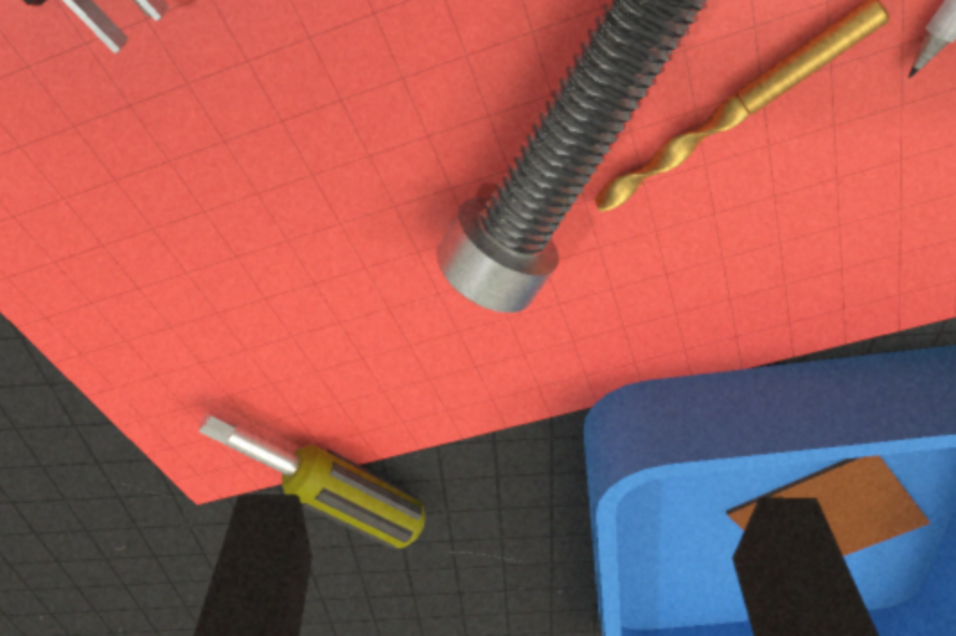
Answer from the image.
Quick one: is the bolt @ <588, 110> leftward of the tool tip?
no

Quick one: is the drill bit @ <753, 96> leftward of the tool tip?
no

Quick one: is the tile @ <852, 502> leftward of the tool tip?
no

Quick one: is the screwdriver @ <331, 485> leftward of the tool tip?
yes

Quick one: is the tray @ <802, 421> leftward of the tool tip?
no

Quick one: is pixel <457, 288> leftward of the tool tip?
yes

